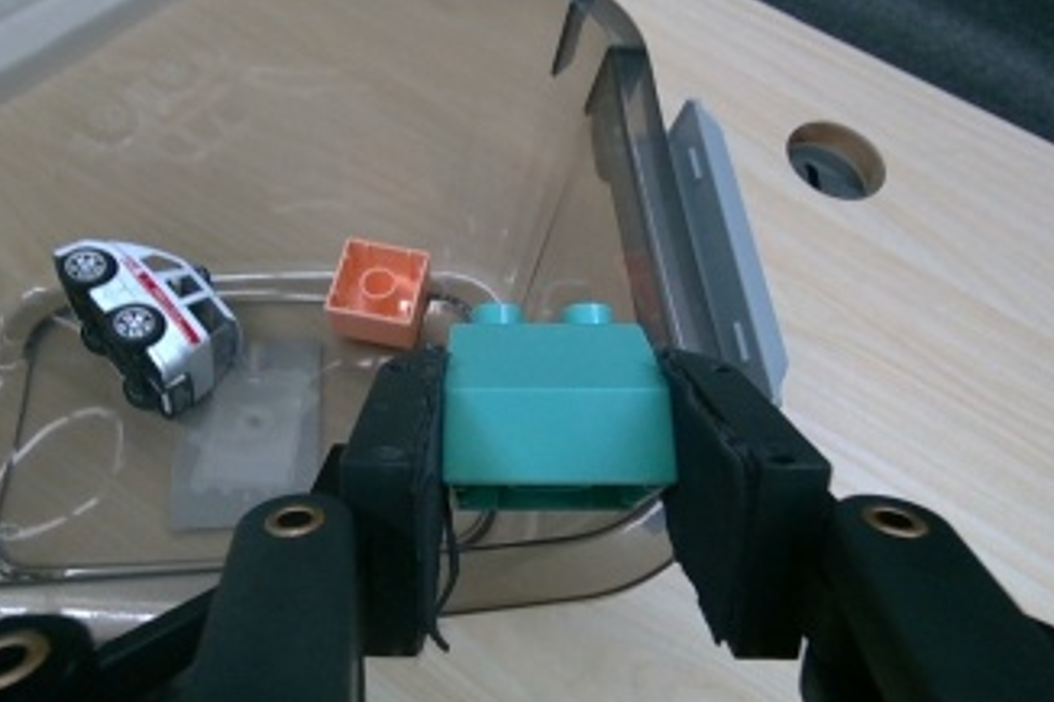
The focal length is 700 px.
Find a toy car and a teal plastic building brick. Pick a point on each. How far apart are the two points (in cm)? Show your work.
Toy car: at (160, 321), depth ≈ 22.3 cm
Teal plastic building brick: at (557, 444), depth ≈ 9.6 cm
Offset in the image plane ≈ 11.7 cm
Depth offset = 22.3 - 9.6 = 12.7 cm
Straight-line distance = √(offset in the image plane² + depth offset²) = √(11.7² + 12.7²) = 17.3 cm
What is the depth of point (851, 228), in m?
0.325
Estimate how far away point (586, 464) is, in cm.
9.5
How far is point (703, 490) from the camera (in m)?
0.084
